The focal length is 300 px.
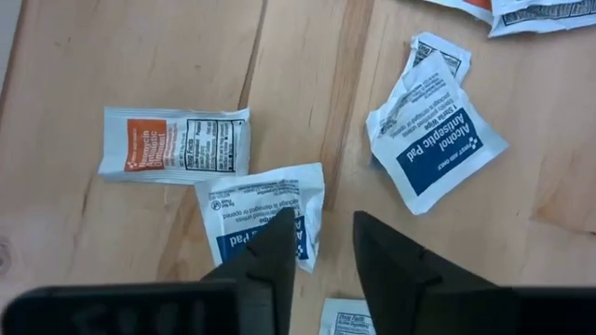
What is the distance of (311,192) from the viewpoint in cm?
12.4

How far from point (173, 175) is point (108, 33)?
0.06 m

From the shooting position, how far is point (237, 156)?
124 mm

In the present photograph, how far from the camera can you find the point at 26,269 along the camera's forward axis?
12.4cm

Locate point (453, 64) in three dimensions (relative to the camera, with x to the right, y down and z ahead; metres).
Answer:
(0.065, -0.045, 0.128)

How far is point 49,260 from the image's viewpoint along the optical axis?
0.12 metres

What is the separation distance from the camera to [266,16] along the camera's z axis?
0.12 m

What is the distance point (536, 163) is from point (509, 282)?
56 mm

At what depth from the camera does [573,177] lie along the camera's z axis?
138mm

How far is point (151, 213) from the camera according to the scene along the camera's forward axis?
0.415 feet

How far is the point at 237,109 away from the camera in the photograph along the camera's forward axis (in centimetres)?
12.4

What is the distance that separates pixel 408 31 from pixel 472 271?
0.366ft

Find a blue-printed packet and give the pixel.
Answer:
(264, 214)

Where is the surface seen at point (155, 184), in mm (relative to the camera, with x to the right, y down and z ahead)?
(-60, 6, 125)

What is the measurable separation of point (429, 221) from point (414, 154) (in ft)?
0.11
